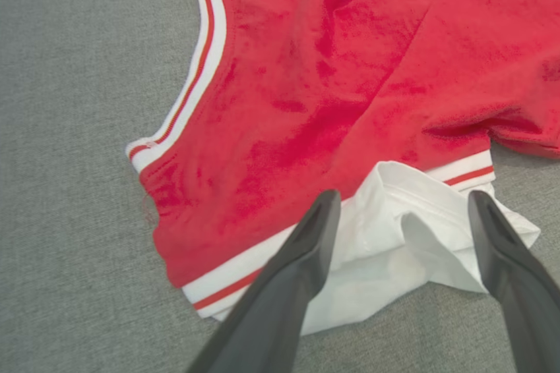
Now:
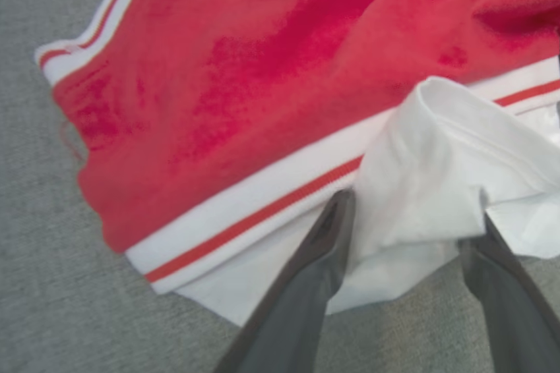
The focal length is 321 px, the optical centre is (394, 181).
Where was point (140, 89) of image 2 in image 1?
[199, 174]
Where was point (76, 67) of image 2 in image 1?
[155, 158]
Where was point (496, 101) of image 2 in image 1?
[443, 182]
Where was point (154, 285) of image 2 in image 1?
[199, 312]
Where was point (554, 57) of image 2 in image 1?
[486, 151]
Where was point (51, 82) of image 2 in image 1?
[138, 168]
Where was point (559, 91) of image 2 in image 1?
[491, 174]
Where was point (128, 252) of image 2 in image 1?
[184, 287]
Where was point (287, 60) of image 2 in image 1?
[299, 154]
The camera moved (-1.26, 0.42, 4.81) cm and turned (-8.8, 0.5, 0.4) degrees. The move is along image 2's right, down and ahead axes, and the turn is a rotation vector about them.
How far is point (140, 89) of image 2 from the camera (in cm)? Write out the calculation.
In image 1: (199, 174)
Lens distortion: too large to triangulate
Estimated depth: about 10.2 cm
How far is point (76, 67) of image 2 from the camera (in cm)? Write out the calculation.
In image 1: (155, 158)
Lens distortion: too large to triangulate
Estimated depth: about 10.0 cm
